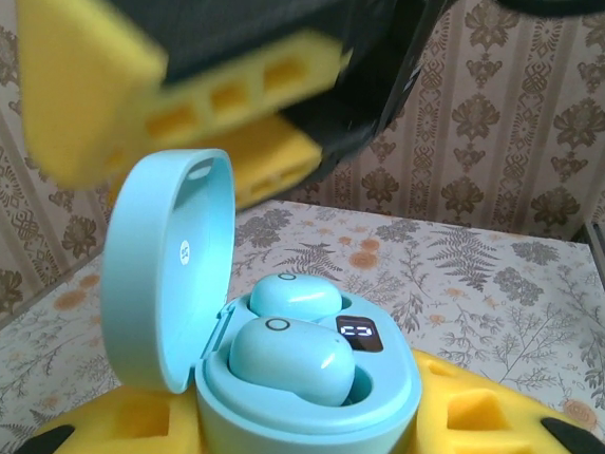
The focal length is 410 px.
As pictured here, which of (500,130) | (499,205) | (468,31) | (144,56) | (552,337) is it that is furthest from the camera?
(499,205)

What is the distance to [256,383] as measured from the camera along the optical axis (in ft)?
0.20

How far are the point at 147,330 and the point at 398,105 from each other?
0.361 feet

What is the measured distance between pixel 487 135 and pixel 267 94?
0.64m

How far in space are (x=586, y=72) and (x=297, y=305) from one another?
2.106 ft

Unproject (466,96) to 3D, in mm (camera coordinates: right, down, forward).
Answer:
(246, -196, 617)

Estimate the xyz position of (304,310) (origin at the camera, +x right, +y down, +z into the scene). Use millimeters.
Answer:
(0, 17, 83)

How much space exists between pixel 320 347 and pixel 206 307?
3.5 cm

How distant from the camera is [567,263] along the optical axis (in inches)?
22.33

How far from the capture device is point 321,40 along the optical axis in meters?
0.07

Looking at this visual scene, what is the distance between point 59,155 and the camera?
76mm

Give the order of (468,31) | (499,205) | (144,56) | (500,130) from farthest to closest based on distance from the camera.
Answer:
(499,205) > (500,130) > (468,31) > (144,56)

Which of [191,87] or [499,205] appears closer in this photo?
[191,87]

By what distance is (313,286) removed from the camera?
0.09 m

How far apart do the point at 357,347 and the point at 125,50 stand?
6.1 cm

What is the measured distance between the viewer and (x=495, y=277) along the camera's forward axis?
1.808 ft

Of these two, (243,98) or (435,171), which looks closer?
(243,98)

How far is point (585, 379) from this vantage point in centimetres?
41.4

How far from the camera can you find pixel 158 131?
75mm

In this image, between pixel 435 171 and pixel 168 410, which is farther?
pixel 435 171

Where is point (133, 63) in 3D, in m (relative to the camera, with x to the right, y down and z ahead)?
(-0.025, -0.024, 0.060)

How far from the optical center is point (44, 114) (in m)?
0.07

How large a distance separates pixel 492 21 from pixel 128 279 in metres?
0.65
